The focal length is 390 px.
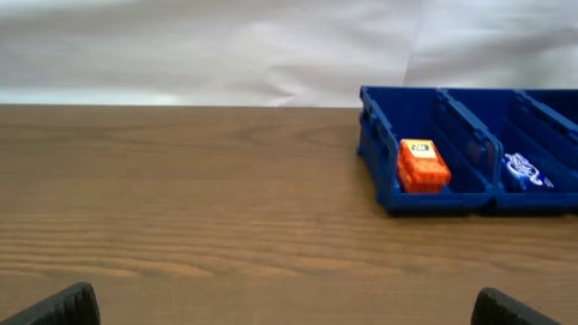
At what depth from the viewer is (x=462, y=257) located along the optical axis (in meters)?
0.35

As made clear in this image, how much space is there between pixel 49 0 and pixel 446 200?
0.56 m

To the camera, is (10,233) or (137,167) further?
(137,167)

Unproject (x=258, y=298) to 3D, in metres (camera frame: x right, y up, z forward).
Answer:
(-0.024, -0.106, 0.303)

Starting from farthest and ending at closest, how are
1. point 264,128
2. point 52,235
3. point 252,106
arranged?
point 252,106, point 264,128, point 52,235

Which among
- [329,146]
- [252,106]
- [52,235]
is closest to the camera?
[52,235]

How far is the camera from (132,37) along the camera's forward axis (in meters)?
0.55

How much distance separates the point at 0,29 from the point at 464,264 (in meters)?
0.66

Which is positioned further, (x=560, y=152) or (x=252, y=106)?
(x=252, y=106)

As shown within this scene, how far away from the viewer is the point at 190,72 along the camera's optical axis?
1.907 feet

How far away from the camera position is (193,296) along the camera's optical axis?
0.30 metres

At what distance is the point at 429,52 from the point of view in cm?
57.7

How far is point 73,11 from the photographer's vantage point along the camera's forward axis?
0.53 meters

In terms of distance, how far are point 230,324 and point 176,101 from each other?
41.0cm

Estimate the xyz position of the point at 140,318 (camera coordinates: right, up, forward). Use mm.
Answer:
(-110, -115, 281)

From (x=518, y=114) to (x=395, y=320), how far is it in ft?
1.04

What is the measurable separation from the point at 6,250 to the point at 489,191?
17.42 inches

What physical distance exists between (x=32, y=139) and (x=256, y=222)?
341 millimetres

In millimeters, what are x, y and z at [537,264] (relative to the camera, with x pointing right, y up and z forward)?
(220, -90, 347)

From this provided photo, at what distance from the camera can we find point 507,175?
40.6cm

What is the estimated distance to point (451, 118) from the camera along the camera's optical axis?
43.7 centimetres

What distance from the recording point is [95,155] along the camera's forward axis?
47.2 centimetres
